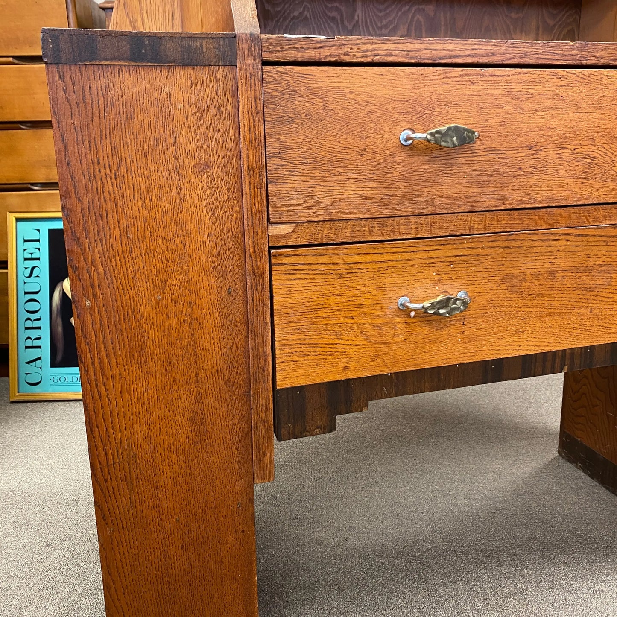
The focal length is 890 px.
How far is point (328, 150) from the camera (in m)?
1.050
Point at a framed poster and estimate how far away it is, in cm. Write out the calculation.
Pixel: (41, 310)
Opposite edges: (34, 212), (47, 399)
Span in pixels = √((47 − 34)² + (399 − 212)²) = 187 px
Real span ≈ 48.5 cm
Depth = focal length × real span ÷ span in pixels = 890 × 48.5 ÷ 187 = 230.8 cm
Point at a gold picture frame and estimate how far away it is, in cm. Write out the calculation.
Pixel: (14, 315)
Opposite edges: (21, 213), (30, 399)
Span in pixels = √((30 − 21)² + (399 − 213)²) = 186 px
Real span ≈ 47.5 cm
Depth = focal length × real span ÷ span in pixels = 890 × 47.5 ÷ 186 = 227.3 cm
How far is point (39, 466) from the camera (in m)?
1.803
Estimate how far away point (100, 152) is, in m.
1.014
